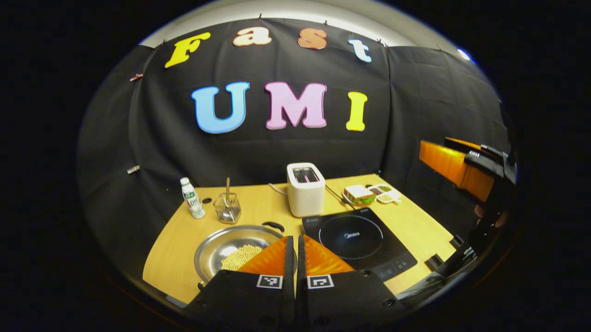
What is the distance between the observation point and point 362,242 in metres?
0.327

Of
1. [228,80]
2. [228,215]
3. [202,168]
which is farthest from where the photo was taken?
[202,168]

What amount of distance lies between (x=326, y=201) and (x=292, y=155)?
386mm

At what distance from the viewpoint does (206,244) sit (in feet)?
1.041

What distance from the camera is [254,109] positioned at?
28.54 inches

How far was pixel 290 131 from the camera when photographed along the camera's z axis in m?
0.816

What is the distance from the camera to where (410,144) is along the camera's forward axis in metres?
0.773

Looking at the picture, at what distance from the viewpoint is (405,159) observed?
2.681ft

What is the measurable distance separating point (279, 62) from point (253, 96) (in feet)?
0.916

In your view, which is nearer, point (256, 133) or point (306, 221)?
point (306, 221)

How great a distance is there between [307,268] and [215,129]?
845mm

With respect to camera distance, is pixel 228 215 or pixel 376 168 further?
pixel 376 168

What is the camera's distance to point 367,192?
58.2 centimetres

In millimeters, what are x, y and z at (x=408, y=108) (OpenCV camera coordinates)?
(770, -466, 701)

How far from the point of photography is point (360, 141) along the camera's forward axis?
0.916 meters

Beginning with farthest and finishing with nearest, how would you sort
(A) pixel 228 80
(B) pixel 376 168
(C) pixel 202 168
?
(B) pixel 376 168 → (C) pixel 202 168 → (A) pixel 228 80

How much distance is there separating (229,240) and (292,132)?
0.689m

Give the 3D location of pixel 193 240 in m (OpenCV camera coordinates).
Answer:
(-0.362, 0.290, 0.375)

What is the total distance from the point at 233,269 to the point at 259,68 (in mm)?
1000

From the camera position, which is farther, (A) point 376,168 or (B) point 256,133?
(A) point 376,168

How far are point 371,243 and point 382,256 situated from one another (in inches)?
2.39

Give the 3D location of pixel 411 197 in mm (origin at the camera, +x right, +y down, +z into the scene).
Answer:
(919, 254, 884)

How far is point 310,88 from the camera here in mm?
728
